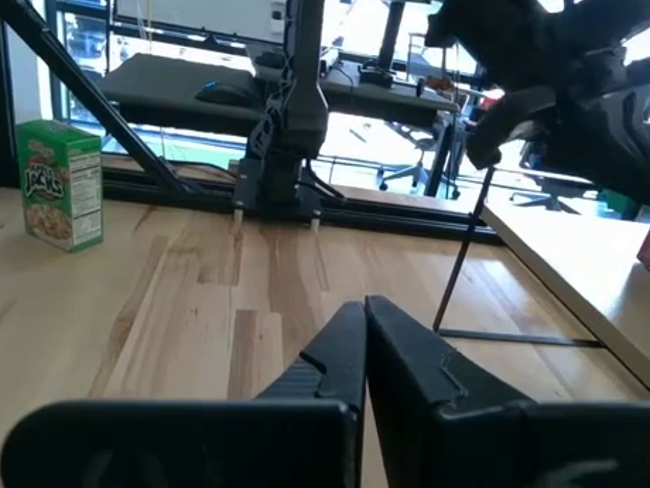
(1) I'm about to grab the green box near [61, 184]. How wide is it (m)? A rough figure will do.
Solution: 0.09 metres
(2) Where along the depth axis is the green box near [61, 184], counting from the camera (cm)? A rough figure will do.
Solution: 45 centimetres
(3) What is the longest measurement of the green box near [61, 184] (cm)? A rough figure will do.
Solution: 13 centimetres
